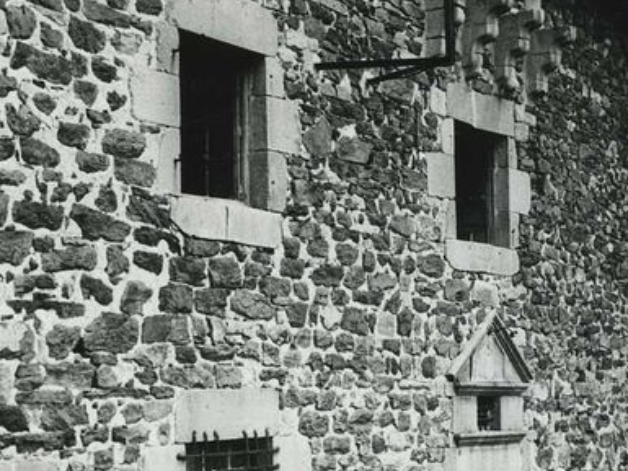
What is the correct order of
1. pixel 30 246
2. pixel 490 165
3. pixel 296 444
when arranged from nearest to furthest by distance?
pixel 30 246 → pixel 296 444 → pixel 490 165

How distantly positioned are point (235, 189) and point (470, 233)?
341 centimetres

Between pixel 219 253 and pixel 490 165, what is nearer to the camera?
pixel 219 253

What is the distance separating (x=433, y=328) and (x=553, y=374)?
7.30 feet

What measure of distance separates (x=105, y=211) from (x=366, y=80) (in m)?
2.89

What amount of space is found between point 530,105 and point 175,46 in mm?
4862

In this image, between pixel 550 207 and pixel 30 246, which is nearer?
pixel 30 246

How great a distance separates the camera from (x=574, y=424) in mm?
12667

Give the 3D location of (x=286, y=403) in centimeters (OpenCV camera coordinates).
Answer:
(-18, 110, 903)

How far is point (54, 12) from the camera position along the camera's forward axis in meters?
7.70

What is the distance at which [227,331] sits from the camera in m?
8.60

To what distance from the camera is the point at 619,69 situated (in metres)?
14.3

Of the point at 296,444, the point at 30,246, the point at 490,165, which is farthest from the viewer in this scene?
the point at 490,165

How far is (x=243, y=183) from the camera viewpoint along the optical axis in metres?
9.03

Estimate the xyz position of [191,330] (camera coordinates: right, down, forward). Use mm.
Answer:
(-724, 567, 8341)

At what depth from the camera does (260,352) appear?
8.83 meters

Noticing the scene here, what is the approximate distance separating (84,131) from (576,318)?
650 cm

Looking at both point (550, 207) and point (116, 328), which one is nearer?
point (116, 328)

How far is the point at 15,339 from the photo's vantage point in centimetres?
732

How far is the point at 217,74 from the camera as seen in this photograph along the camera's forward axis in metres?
9.13

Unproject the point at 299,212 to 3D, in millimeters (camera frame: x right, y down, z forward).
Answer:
(-93, -152, 9284)

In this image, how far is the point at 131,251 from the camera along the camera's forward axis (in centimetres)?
799

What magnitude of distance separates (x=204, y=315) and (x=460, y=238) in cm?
367
